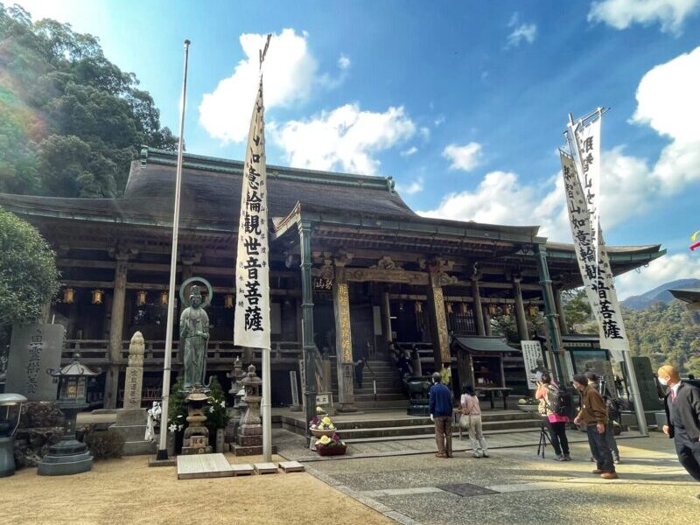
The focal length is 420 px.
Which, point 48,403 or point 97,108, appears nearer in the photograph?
point 48,403

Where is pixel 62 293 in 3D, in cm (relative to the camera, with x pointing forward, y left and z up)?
(1435, 985, -106)

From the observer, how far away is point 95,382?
45.6ft

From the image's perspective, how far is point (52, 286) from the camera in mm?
10641

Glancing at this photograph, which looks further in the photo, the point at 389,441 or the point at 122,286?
the point at 122,286

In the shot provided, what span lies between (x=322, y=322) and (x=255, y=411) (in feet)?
29.4

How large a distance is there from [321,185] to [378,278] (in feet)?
31.8

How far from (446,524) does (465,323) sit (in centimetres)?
1634

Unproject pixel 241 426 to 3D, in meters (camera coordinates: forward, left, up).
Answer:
(9.23, 2.38, -3.62)

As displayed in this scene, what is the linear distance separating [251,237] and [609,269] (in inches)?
359

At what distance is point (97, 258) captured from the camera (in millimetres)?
14859

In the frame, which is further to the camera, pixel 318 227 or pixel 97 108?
pixel 97 108

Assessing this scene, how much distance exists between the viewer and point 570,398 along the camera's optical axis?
411 inches

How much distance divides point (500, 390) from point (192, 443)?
966cm

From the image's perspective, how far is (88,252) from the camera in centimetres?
1473

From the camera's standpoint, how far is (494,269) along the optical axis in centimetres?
1925

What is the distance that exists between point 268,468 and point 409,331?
13.6 metres

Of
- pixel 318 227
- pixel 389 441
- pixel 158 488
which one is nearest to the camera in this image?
pixel 158 488

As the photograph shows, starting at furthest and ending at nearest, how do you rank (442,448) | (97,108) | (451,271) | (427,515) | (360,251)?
(97,108), (451,271), (360,251), (442,448), (427,515)

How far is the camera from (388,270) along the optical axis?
50.5 ft

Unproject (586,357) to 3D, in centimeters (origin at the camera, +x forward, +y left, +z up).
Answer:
(1440, -814, -327)

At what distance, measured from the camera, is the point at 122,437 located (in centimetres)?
913

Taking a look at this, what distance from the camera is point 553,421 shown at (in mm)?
7910
